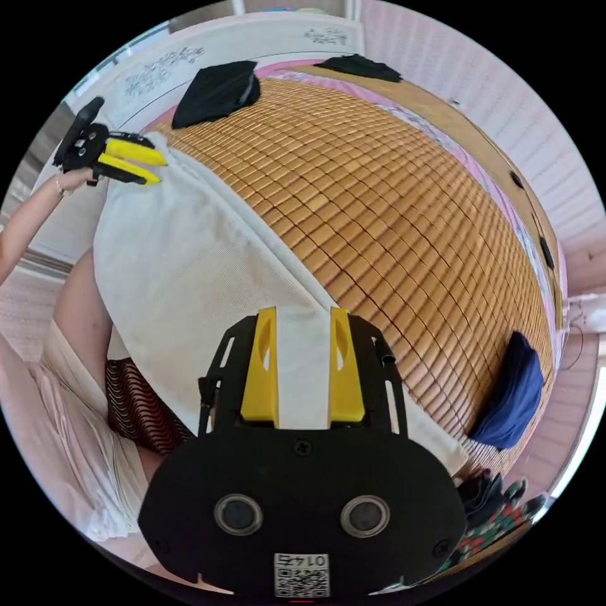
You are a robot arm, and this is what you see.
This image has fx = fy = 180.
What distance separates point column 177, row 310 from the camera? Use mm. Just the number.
193
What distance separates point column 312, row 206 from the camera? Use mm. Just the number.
218
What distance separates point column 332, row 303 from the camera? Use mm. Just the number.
194
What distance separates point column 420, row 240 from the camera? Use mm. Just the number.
203
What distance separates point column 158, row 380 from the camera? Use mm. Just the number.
181
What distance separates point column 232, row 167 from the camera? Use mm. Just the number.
224
